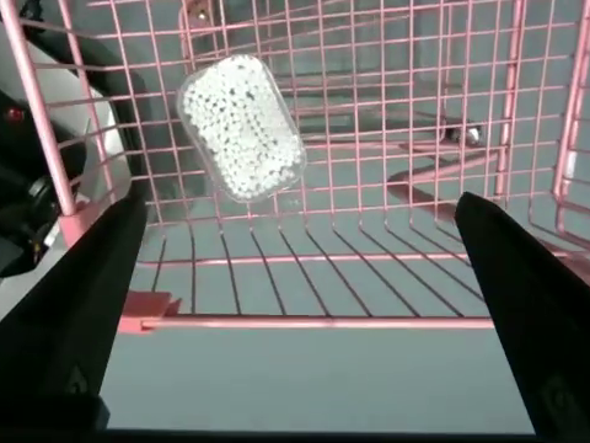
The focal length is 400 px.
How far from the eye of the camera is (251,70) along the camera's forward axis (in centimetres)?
25.2

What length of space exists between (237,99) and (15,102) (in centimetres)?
60.2

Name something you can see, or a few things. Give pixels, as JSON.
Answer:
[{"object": "clear lid", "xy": [242, 123]}]

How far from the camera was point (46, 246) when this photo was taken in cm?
79.4

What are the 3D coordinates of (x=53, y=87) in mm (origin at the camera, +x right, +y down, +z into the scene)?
(-411, -227, 655)

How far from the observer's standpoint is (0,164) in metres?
0.693

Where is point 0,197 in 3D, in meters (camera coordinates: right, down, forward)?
(-0.554, -0.045, 0.718)

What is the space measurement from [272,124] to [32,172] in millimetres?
651

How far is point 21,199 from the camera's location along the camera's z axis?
2.387 ft

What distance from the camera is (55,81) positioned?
2.130ft

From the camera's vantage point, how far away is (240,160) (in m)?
0.270

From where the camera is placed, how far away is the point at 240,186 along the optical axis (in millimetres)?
278

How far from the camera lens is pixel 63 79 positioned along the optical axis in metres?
0.647
